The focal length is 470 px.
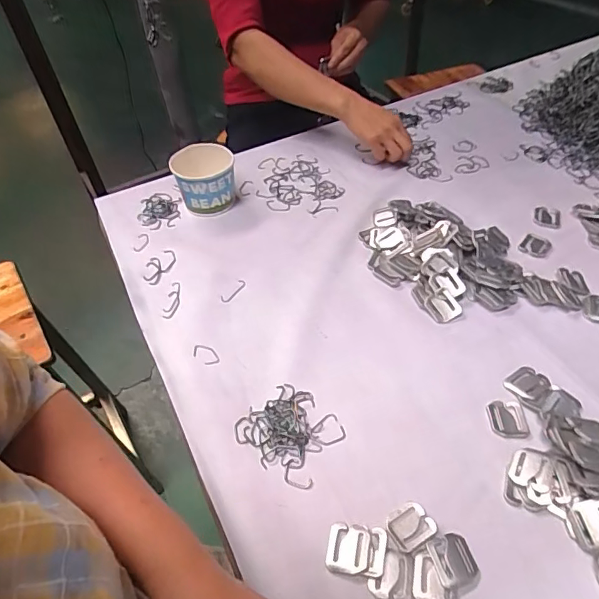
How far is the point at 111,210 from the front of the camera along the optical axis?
745mm

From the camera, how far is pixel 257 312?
58.7 centimetres

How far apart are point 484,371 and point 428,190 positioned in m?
0.331

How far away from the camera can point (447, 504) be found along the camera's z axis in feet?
1.386

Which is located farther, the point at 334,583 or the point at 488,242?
the point at 488,242

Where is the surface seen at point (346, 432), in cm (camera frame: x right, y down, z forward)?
(4.8, 13.6, 47.6)

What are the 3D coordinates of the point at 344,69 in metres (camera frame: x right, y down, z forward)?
(0.083, -0.420, 0.848)

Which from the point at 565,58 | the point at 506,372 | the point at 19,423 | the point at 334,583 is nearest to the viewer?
the point at 19,423

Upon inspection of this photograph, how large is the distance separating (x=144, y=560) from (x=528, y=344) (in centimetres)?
45.0

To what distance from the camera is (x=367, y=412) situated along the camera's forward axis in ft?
1.599

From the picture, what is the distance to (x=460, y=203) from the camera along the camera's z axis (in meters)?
0.693

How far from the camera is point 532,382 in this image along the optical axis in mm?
491

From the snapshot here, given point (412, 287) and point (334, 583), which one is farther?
point (412, 287)

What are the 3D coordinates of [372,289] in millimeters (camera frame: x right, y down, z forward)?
(94, -13, 601)

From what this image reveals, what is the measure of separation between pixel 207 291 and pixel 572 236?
19.78 inches

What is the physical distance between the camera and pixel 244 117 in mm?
1042

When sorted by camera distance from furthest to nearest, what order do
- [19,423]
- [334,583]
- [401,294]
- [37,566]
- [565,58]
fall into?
1. [565,58]
2. [401,294]
3. [334,583]
4. [19,423]
5. [37,566]

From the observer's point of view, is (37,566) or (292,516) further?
(292,516)

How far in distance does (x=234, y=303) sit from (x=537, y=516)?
15.64 inches

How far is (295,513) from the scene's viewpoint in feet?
1.399

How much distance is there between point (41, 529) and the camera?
20.5 centimetres

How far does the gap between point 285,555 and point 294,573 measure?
1.6 centimetres

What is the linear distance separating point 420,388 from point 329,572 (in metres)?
0.206
